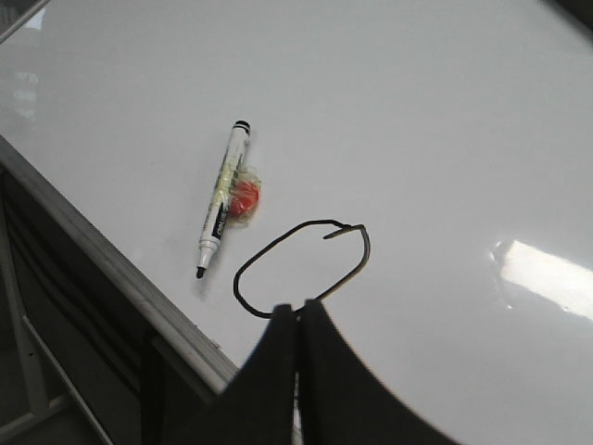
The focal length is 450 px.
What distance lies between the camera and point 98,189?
16.41 inches

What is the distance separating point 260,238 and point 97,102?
266 millimetres

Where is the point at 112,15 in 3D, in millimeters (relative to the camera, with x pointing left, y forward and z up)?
(224, 546, 235)

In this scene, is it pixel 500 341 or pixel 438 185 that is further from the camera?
pixel 438 185

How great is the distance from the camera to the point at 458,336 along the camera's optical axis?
26.6cm

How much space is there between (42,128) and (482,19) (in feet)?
1.445

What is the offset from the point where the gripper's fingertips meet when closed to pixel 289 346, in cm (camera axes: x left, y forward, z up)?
(0.3, -2.7, 0.5)

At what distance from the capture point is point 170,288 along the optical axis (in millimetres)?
342

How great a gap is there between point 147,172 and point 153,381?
0.241 meters

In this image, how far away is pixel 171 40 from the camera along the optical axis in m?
0.487

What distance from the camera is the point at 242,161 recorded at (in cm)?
36.8

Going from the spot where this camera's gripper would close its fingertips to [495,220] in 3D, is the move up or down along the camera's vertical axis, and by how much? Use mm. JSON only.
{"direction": "up", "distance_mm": 27}

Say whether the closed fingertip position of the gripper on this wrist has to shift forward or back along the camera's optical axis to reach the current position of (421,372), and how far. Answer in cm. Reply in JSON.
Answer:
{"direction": "forward", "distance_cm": 14.6}

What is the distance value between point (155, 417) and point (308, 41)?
451mm

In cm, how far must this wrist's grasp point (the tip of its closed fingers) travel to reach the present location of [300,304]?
19.1

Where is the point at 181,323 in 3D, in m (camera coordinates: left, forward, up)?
(0.085, 0.325, -0.079)

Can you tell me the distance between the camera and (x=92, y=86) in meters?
0.494

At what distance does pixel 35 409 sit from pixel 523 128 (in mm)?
1167

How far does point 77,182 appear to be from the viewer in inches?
16.96

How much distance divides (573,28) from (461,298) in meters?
0.222

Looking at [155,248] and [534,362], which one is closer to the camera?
[534,362]

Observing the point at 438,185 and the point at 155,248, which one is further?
the point at 155,248

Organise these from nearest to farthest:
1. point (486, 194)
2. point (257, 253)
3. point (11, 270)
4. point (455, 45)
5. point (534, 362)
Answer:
point (534, 362), point (486, 194), point (257, 253), point (455, 45), point (11, 270)

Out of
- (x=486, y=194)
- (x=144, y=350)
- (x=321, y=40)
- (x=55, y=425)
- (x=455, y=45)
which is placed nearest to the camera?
(x=486, y=194)

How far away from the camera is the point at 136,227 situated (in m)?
0.381

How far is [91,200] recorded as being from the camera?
0.413 metres

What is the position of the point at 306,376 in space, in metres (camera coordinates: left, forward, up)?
(-0.001, 0.089, -0.032)
